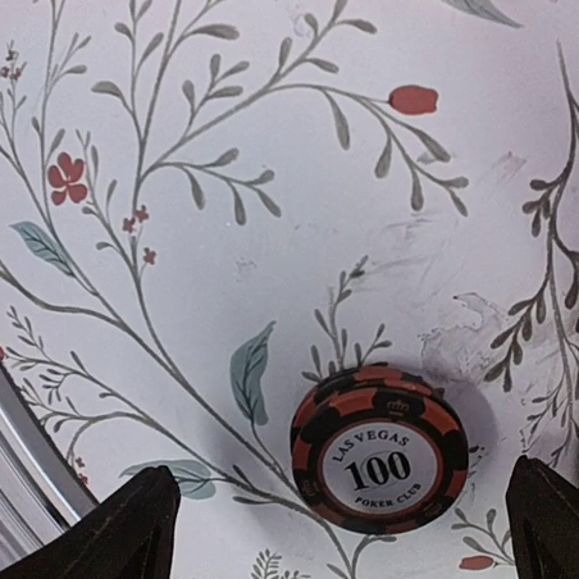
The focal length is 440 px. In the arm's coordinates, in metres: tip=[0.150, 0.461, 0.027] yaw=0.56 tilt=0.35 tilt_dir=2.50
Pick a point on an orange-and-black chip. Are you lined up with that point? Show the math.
Orange-and-black chip: pixel (381, 448)
Where the gripper would land: (341, 493)
Gap right in the image ≈ 0.009 m
Gap up in the image ≈ 0.013 m
Image right, in the arm's axes = (cos(yaw), sin(yaw)) = (cos(0.56), sin(0.56)) = (0.847, 0.531)
Image up, in the arm's axes = (-sin(yaw), cos(yaw)) = (-0.531, 0.847)
Move = gap right × image right + gap up × image up = 0.009 × (0.847, 0.531) + 0.013 × (-0.531, 0.847) = (0.001, 0.016) m
New position = tip + move = (0.150, 0.461) + (0.001, 0.016) = (0.151, 0.477) m
Length of the move = √(0.001² + 0.016²) = 0.016 m
Lined up (within 0.02 m)? 0.016 < 0.02, so yes
